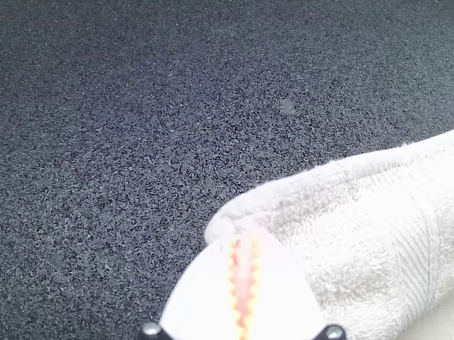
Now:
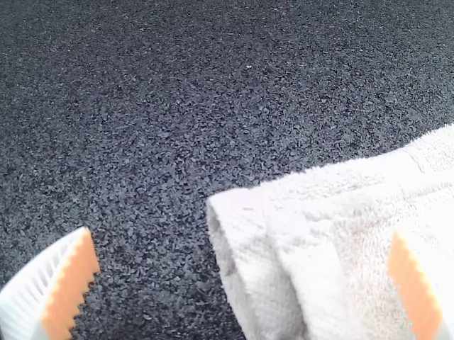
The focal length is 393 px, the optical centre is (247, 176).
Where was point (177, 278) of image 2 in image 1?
out of view
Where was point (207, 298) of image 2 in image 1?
out of view
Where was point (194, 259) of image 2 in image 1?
out of view
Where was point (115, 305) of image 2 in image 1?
out of view
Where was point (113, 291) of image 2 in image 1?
out of view
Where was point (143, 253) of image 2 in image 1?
out of view
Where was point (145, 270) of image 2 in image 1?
out of view
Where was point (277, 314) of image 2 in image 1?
out of view
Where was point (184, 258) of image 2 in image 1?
out of view
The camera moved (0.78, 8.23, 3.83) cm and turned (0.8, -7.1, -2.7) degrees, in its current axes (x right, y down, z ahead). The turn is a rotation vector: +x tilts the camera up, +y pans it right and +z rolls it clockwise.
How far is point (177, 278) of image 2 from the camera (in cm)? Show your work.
Match in image 1: out of view, so can't triangulate
Depth ≈ 13.6 cm
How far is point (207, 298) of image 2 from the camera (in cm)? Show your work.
Match in image 1: out of view, so can't triangulate
Depth ≈ 13.3 cm
